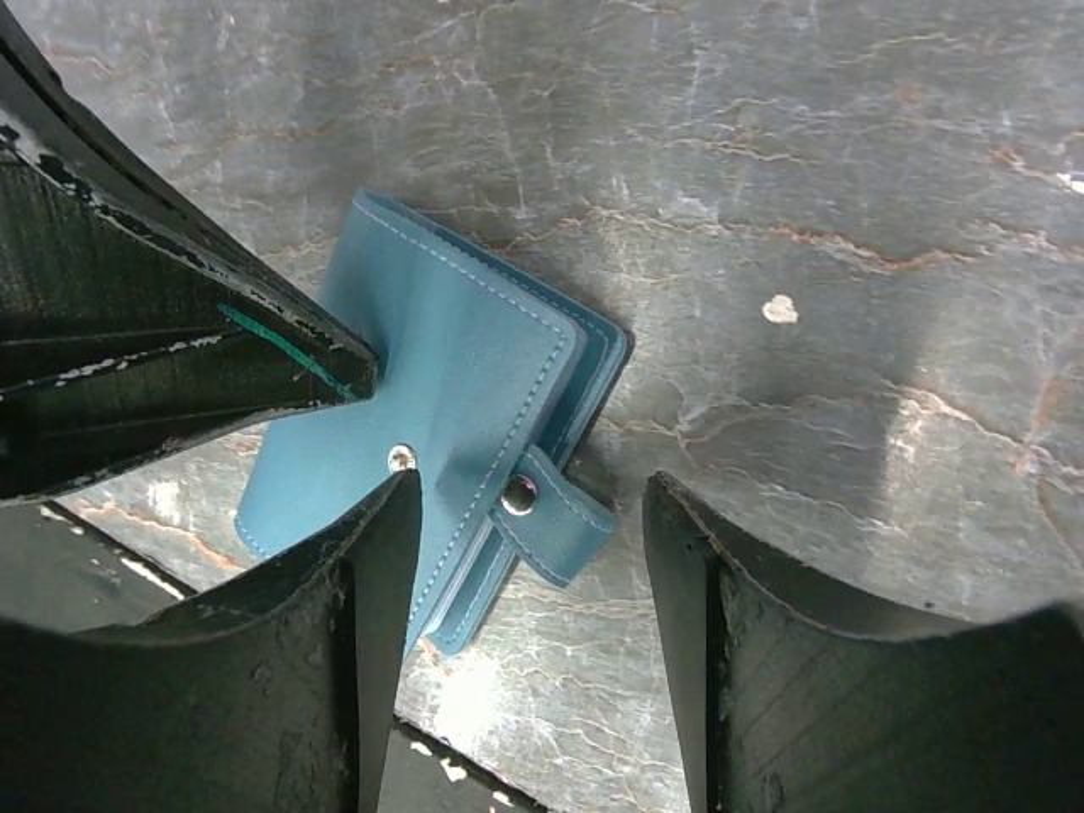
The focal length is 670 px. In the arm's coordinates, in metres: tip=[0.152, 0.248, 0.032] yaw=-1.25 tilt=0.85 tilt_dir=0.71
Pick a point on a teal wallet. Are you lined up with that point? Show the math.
Teal wallet: at (502, 368)
Going straight down, the gripper lands at: (535, 483)
Error right in the image: about -0.007 m
Error up in the image: about 0.027 m
Image right, in the arm's axes = (cos(yaw), sin(yaw)) = (cos(-1.25), sin(-1.25)) = (0.315, -0.949)
Image up, in the arm's axes = (-sin(yaw), cos(yaw)) = (0.949, 0.315)
Move = error right * image right + error up * image up = -0.007 * (0.315, -0.949) + 0.027 * (0.949, 0.315) = (0.023, 0.015) m
Target = tip + move = (0.152, 0.248) + (0.023, 0.015) = (0.175, 0.263) m
Distance to move = sqrt(0.023^2 + 0.015^2) = 0.027 m
Lined up (within 0.02 m)? 0.027 >= 0.02, so no
